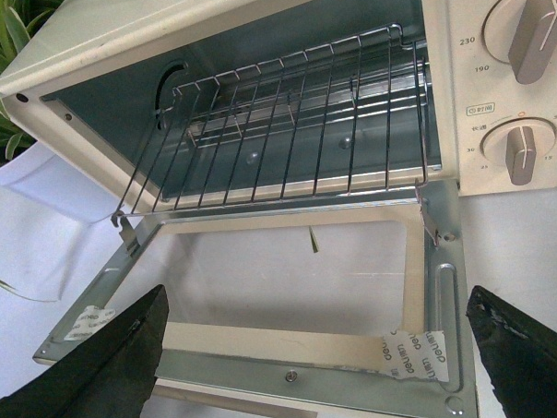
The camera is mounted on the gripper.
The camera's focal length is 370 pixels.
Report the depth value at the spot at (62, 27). roughly 254 millimetres
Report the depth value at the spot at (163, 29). roughly 180 millimetres
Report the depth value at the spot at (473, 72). roughly 172 millimetres
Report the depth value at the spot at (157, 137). roughly 363 millimetres
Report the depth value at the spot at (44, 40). roughly 257 millimetres
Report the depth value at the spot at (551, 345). roughly 74 millimetres
